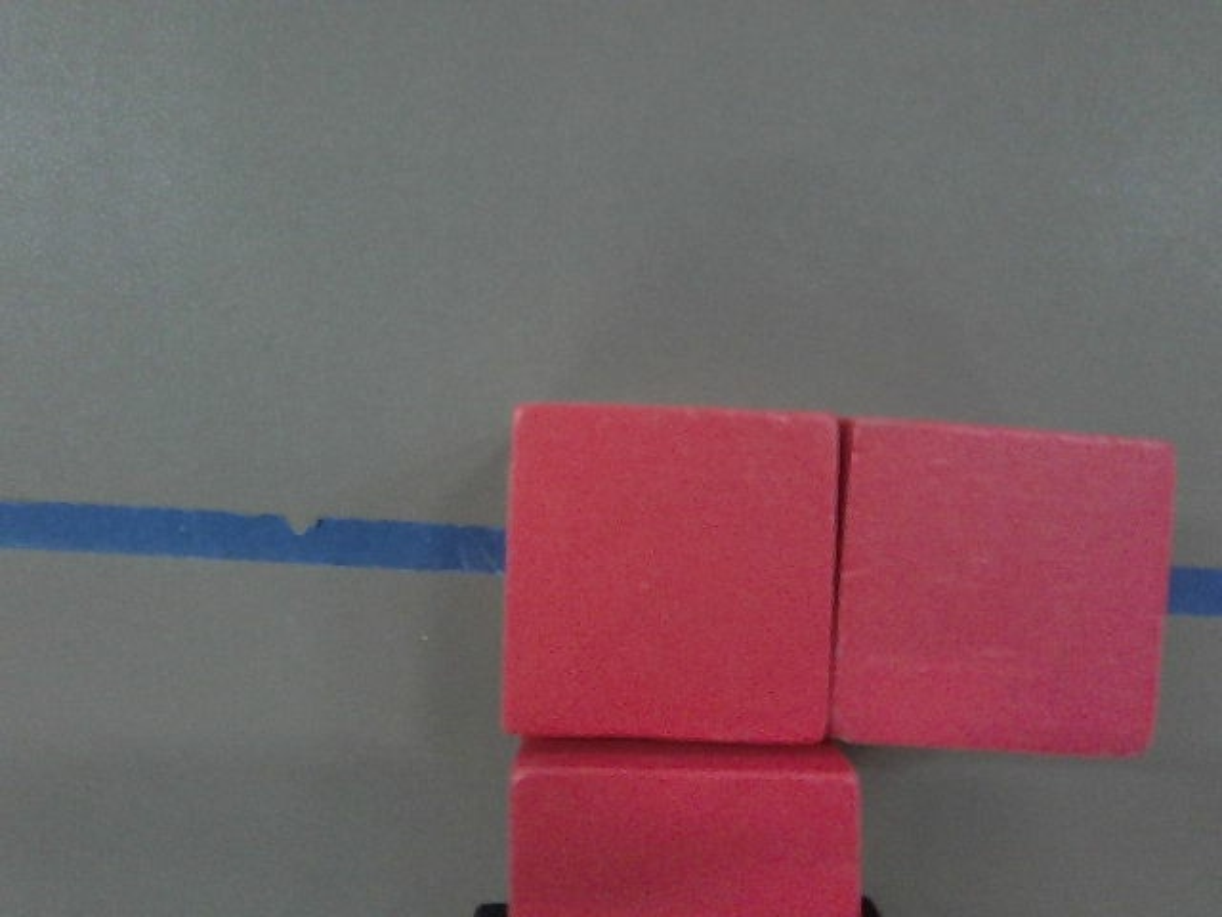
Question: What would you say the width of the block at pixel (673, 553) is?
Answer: 5.1cm

